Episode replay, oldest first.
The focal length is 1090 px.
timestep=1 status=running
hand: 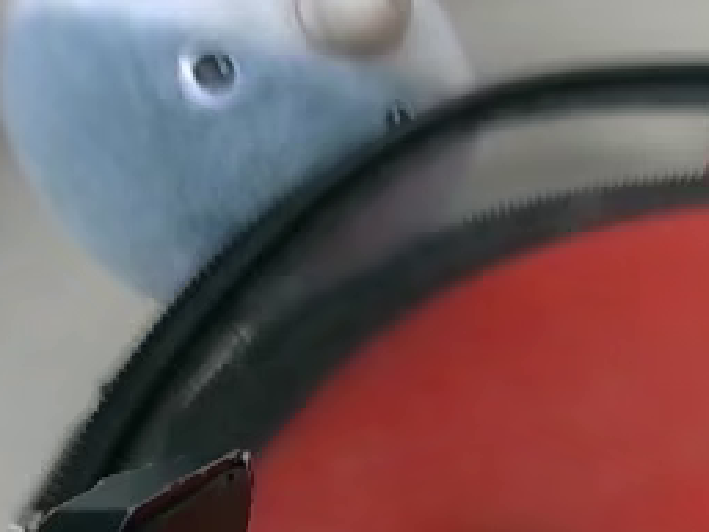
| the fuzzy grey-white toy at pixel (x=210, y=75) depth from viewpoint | 17.7 cm |
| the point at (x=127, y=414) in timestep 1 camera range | 13.4 cm |
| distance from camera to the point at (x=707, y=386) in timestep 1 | 11.1 cm |
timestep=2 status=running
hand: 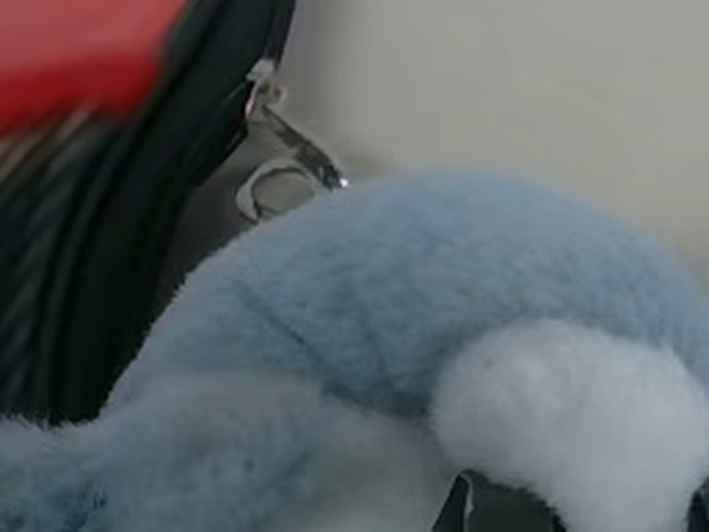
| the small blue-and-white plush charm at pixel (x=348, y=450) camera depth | 9.1 cm |
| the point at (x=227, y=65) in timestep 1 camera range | 17.6 cm |
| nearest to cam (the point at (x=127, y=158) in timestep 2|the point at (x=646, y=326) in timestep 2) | the point at (x=646, y=326) in timestep 2 |
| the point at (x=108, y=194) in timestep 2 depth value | 15.1 cm |
